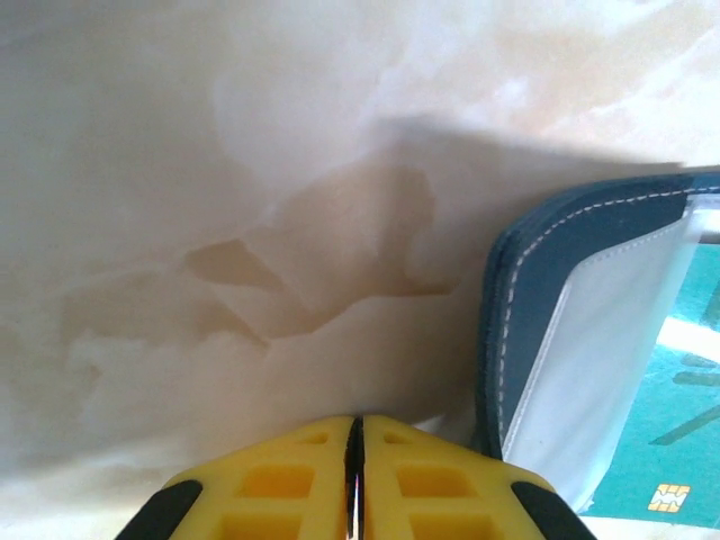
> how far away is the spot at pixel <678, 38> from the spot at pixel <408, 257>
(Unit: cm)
Looks like 5.6 cm.
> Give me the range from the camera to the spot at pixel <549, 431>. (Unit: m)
Roughly 0.092 m.
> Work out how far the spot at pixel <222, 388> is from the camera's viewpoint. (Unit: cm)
Around 7.8 cm.
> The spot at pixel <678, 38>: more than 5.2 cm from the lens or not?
yes
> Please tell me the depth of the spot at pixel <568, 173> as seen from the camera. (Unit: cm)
Roughly 7.8 cm.
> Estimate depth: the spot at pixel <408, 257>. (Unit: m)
Maybe 0.076 m.
